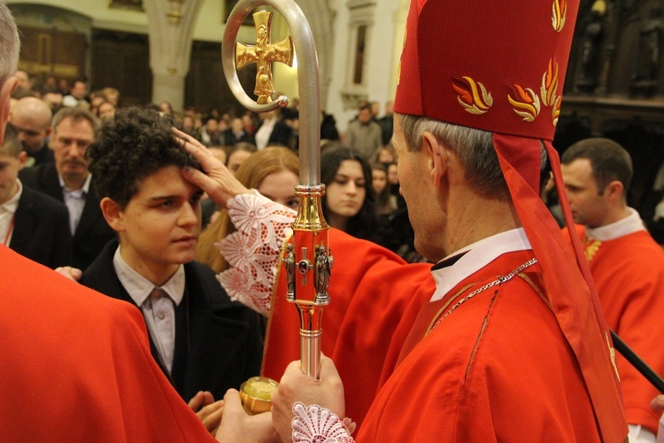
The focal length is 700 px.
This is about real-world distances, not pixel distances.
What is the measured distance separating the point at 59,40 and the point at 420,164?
19.6 m

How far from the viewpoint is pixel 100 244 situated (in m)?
3.68

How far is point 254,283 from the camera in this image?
2.22 m

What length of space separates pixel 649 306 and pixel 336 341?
194cm

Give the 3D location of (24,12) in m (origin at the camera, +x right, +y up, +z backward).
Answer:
(-8.15, 5.53, -18.52)

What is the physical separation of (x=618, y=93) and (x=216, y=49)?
14.2 metres

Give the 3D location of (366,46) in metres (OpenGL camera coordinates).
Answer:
(0.65, 3.32, -13.28)

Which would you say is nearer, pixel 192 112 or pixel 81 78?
pixel 192 112

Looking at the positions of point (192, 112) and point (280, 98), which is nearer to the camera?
point (280, 98)

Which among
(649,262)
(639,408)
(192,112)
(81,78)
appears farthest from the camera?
(81,78)

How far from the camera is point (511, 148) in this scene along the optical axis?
1395 millimetres

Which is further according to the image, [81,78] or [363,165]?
[81,78]

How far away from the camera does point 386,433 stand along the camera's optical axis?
50.6 inches

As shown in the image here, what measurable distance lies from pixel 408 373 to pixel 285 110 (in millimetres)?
10535

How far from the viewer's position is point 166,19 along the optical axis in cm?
1565

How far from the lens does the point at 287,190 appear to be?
3191mm

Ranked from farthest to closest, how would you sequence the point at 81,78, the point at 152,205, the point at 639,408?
the point at 81,78 → the point at 639,408 → the point at 152,205

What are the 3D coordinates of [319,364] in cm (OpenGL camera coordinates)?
(-3, -32, -154)

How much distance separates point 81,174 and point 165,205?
208cm

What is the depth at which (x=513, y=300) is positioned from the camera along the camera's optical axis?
4.35 feet

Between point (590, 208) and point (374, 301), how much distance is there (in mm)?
2120

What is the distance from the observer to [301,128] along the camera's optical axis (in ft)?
4.71

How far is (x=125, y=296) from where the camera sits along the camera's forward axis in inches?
83.4
